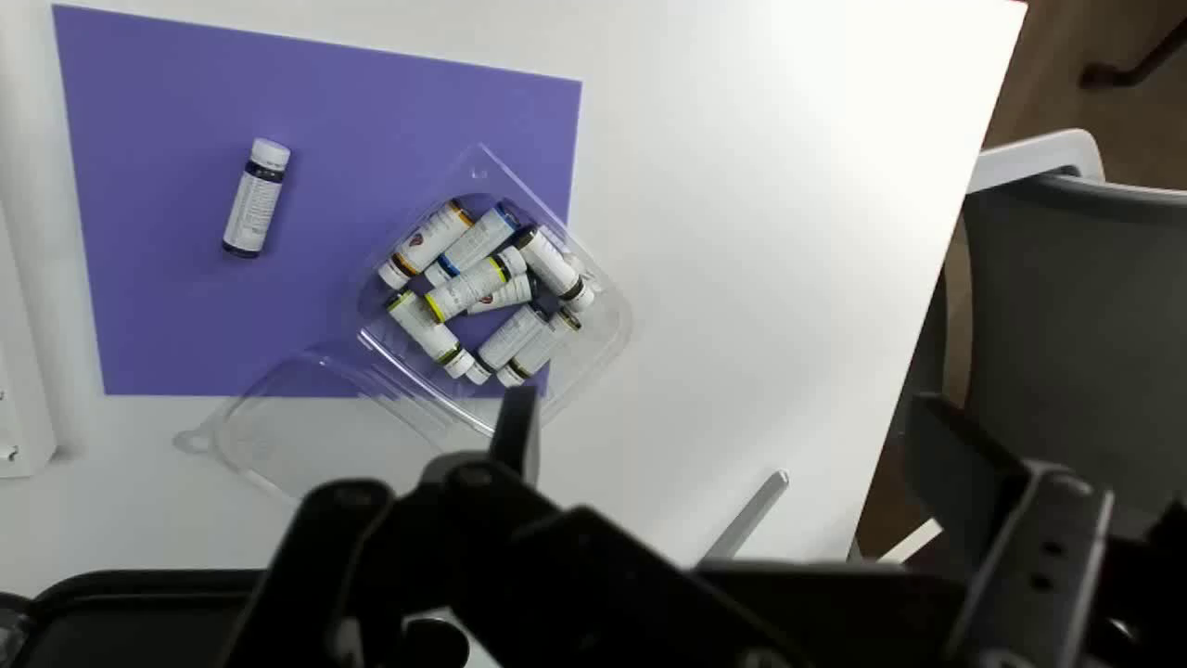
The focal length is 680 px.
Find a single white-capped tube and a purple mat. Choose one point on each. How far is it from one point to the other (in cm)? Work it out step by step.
Single white-capped tube: at (254, 207), depth ≈ 45.1 cm
Purple mat: at (185, 316), depth ≈ 48.9 cm
Gap in the image plane ≈ 9.9 cm
Depth gap = 48.9 - 45.1 = 3.8 cm
Total distance = sqrt(gap in the image plane^2 + depth gap^2) = sqrt(9.9^2 + 3.8^2) = 10.6 cm
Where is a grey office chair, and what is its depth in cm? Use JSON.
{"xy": [1066, 306], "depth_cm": 78.7}
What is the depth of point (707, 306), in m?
0.600
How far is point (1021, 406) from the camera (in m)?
0.937
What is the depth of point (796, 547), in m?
0.755
